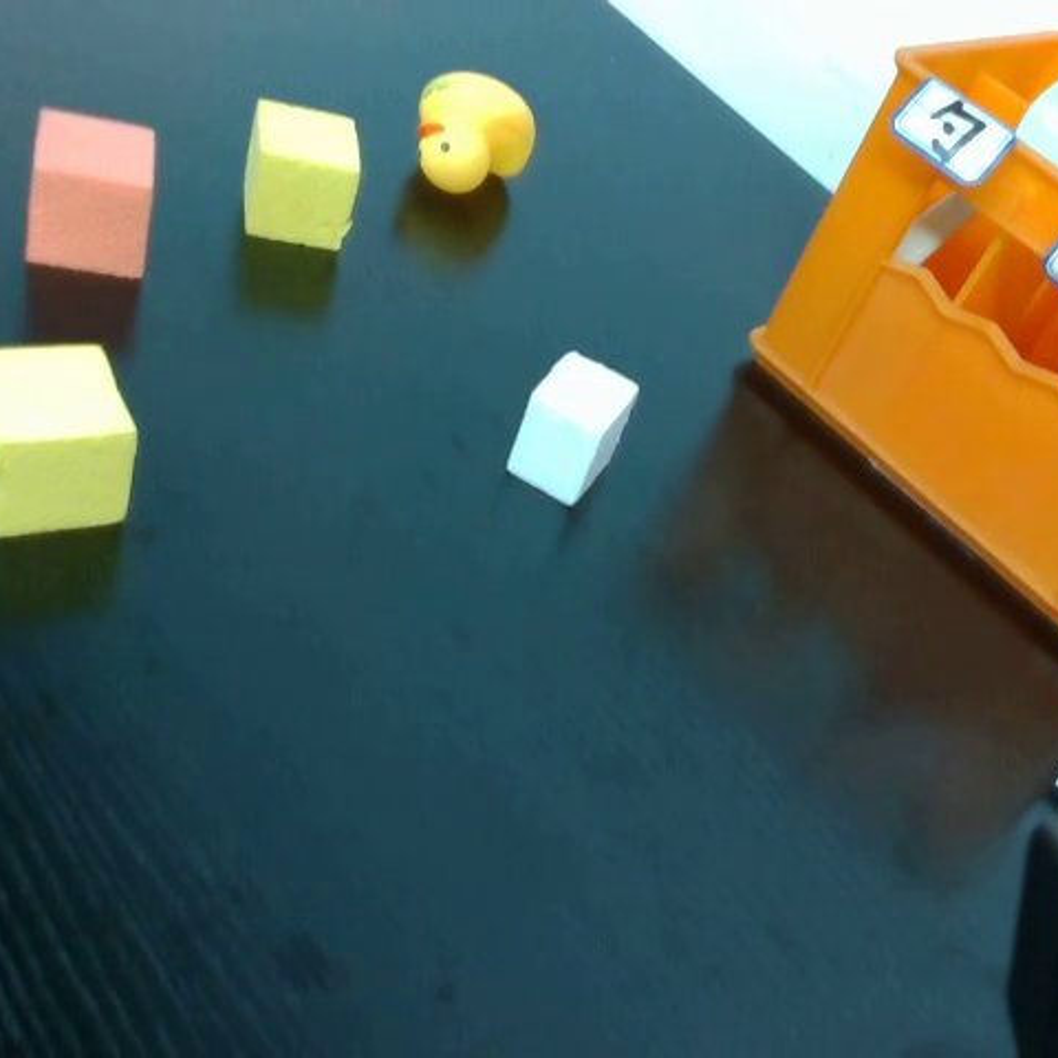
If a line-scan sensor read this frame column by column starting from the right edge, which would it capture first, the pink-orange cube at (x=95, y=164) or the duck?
the duck
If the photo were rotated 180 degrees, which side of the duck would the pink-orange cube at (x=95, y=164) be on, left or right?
right
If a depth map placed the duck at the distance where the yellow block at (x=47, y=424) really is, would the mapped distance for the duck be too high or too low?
too low
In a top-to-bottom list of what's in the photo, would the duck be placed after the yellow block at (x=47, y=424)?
no
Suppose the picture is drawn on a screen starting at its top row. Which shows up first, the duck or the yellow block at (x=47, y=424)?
the duck
